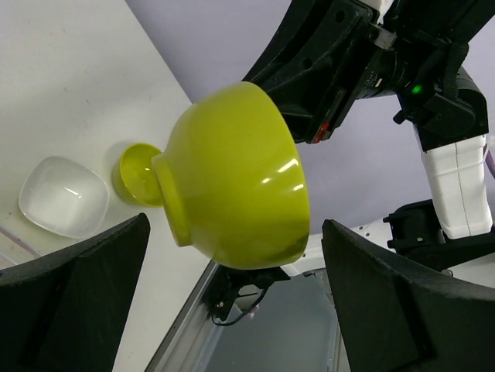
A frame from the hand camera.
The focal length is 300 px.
If the photo were rotated 180 degrees, which side would the lime-green glossy plastic bowl located at (134,180) end up on, left or right?
Right
Measured horizontally, which side edge of the photo is a longer distance from the white bowl located at (63,197): right or left?
Right
